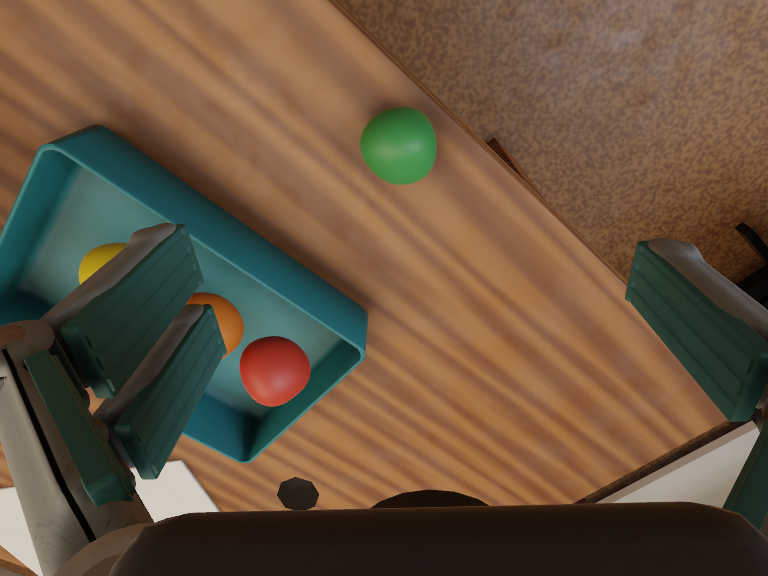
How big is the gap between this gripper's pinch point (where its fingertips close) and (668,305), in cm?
6.4

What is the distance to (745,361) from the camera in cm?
8.6

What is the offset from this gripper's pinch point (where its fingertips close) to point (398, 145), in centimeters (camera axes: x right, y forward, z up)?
(-0.1, 11.1, 7.3)

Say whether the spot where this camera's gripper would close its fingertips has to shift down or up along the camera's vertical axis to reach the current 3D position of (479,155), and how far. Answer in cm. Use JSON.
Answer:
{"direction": "up", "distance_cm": 8.1}

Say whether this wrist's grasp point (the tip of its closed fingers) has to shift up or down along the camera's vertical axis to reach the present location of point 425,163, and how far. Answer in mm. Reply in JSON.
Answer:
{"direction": "up", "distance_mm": 67}

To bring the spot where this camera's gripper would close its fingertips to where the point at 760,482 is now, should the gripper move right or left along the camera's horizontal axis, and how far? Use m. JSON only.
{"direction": "right", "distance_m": 0.042}

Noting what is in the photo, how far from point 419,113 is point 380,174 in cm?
3.9

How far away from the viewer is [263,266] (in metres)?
0.293

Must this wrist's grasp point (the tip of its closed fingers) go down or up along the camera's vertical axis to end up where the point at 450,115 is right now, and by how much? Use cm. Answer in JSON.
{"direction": "up", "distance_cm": 10.2}

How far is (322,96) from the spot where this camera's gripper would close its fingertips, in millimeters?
183

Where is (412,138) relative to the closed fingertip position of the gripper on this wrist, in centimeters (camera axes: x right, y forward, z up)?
(0.7, 11.1, 7.7)

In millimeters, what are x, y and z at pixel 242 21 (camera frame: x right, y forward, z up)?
(-77, 252, 146)

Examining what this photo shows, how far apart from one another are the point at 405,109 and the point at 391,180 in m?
0.039

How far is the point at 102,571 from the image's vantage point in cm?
4.4

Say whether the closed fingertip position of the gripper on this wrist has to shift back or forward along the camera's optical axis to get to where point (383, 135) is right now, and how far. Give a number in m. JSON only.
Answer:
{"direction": "forward", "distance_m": 0.112}

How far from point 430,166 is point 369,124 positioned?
0.135 feet

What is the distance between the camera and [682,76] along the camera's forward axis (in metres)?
0.968

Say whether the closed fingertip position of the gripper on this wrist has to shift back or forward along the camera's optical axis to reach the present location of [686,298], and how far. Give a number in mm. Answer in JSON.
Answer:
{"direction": "back", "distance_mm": 29}

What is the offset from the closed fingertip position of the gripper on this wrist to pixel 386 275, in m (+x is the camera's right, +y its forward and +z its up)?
(-0.007, 0.203, 0.007)

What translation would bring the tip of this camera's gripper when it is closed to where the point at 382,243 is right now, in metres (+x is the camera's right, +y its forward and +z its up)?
(-0.009, 0.189, 0.029)
